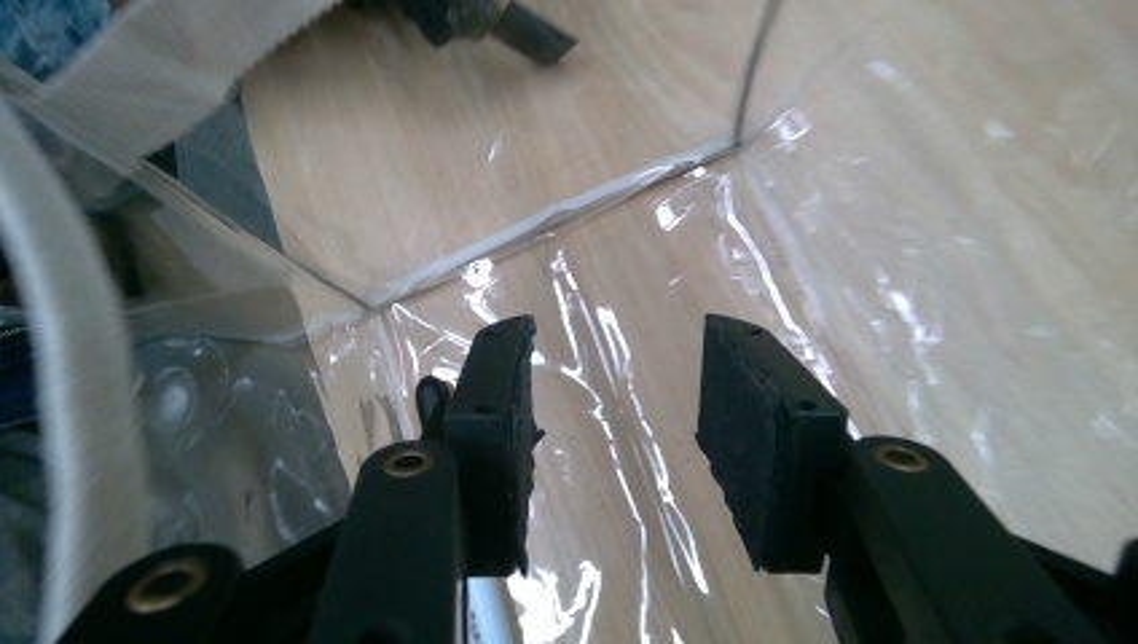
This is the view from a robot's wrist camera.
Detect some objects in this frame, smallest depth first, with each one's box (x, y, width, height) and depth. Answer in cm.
- black plastic part: [835, 437, 268, 207], 6.6 cm
- black plastic part: [311, 440, 151, 204], 6.7 cm
- black plastic part: [446, 317, 93, 260], 9.2 cm
- black plastic part: [695, 317, 153, 255], 9.6 cm
- clear plastic bag: [0, 169, 392, 470], 28.9 cm

